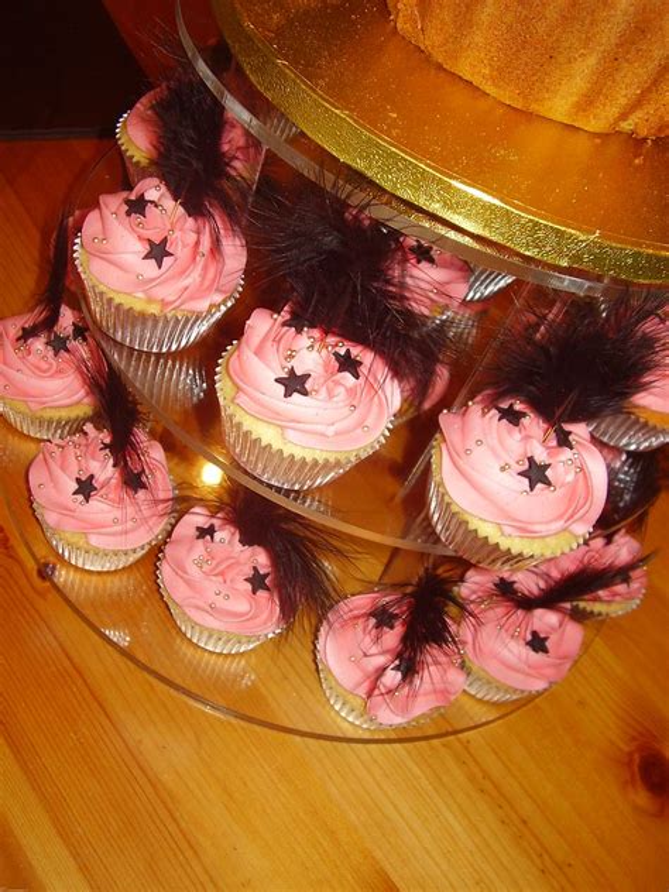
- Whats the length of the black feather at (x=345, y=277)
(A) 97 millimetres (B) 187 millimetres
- (A) 97 millimetres
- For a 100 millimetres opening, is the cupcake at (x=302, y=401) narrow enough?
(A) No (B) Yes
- (B) Yes
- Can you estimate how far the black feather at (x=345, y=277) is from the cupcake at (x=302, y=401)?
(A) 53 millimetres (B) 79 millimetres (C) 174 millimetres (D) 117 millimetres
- (A) 53 millimetres
